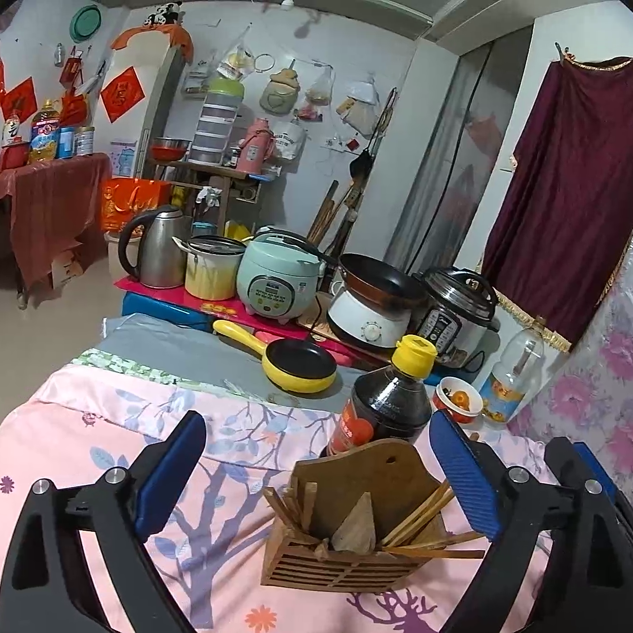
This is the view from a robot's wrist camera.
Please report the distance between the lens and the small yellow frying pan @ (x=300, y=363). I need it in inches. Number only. 23.2
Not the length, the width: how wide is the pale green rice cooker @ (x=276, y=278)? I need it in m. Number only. 0.209
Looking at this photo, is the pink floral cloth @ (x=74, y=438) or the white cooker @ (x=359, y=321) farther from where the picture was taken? white cooker
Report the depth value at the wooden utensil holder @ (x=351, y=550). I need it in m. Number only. 0.196
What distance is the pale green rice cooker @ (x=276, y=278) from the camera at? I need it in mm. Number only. 700
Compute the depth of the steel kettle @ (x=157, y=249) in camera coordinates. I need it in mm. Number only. 704
